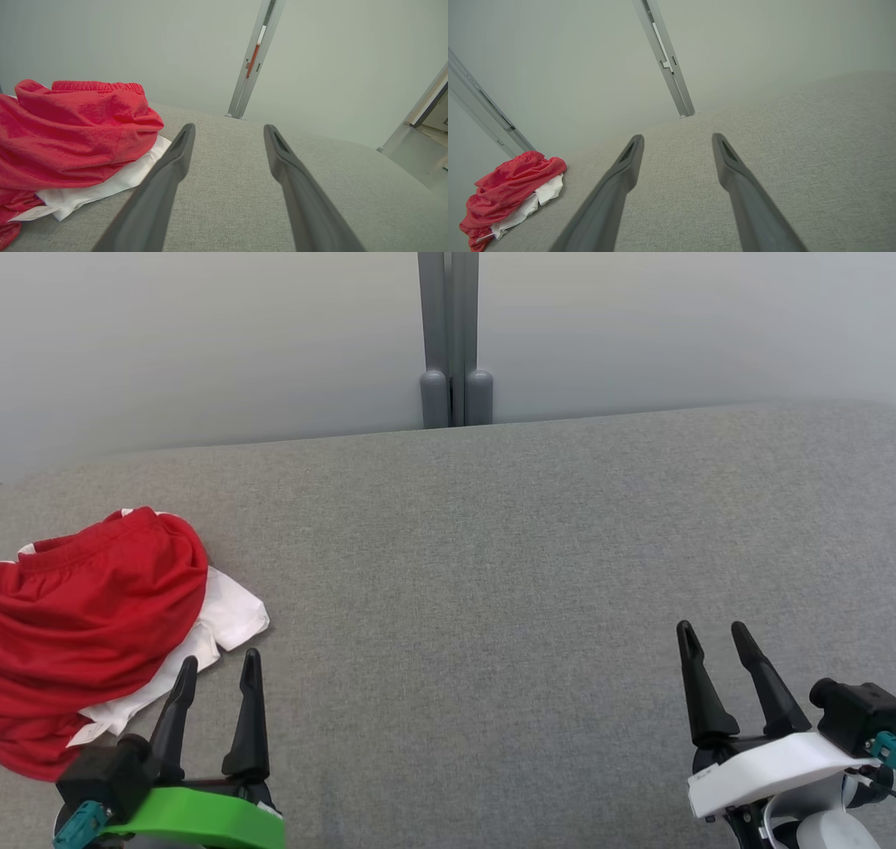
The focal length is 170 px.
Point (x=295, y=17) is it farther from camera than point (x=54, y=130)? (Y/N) Y
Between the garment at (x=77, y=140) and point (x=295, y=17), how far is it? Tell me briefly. Close to 757 mm.
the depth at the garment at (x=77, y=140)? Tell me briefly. Around 171 mm.
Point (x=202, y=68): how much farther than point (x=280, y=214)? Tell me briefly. It's 458 mm deeper.
